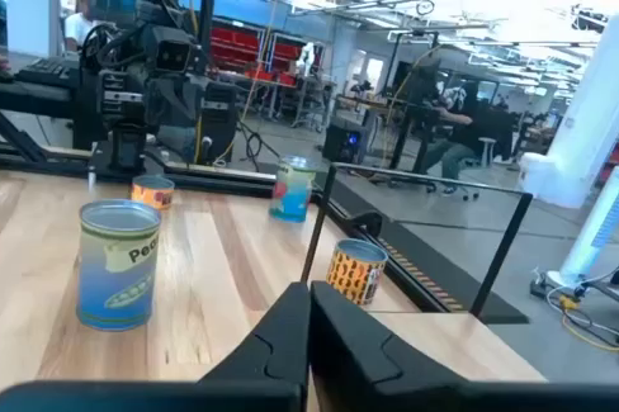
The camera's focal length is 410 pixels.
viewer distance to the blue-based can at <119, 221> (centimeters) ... 34.1
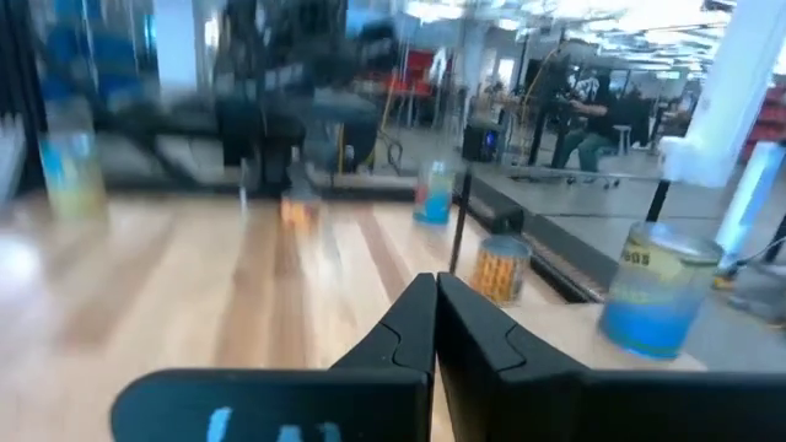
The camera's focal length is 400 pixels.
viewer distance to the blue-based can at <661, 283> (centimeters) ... 30.7
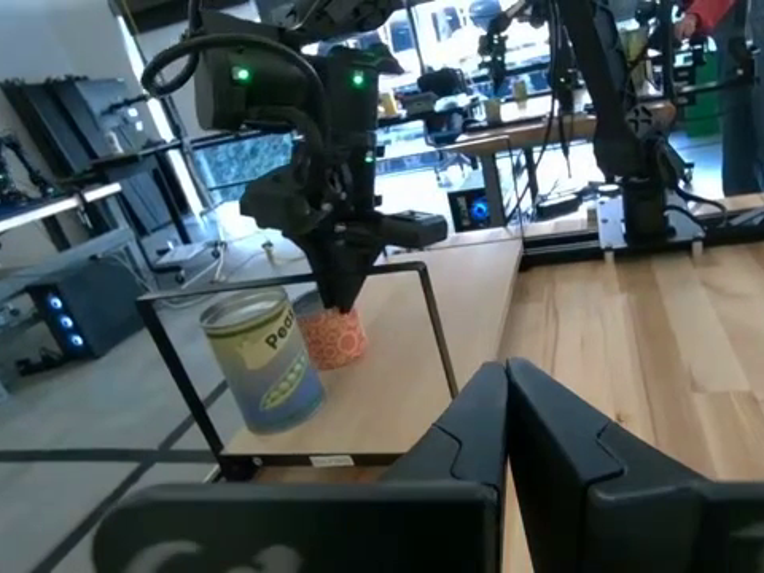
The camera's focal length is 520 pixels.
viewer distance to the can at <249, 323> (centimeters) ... 37.2
